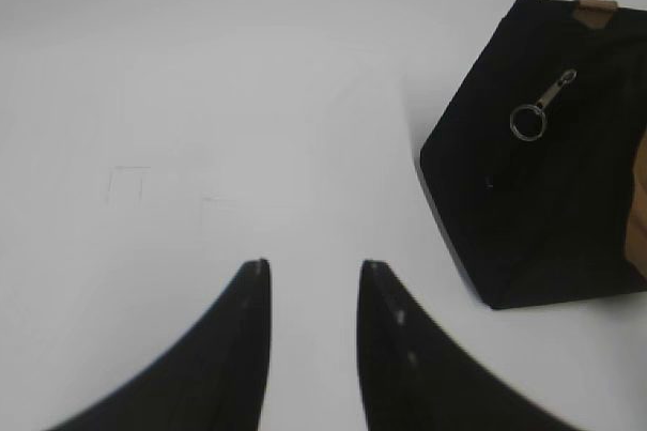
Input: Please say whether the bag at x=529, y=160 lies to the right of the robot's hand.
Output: yes
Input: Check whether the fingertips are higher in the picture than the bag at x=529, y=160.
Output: No.
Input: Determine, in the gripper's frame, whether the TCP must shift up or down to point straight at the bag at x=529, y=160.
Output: To aim directly at the bag at x=529, y=160, the end effector must shift, in its own frame, down.
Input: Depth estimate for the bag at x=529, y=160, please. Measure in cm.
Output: Along the camera's viewing axis, the bag at x=529, y=160 is 28.0 cm out.
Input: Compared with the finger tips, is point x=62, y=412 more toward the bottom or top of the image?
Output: Point x=62, y=412 is closer to the bottom edge than the finger tips.
